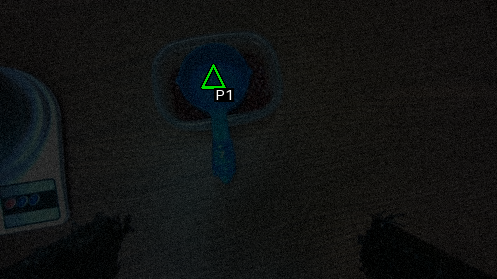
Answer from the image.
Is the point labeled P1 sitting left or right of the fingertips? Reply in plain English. Looks like left.
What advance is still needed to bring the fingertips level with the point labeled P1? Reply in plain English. 0.288 m more.
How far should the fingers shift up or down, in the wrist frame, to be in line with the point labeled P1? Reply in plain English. Roughly 0.003 m up.
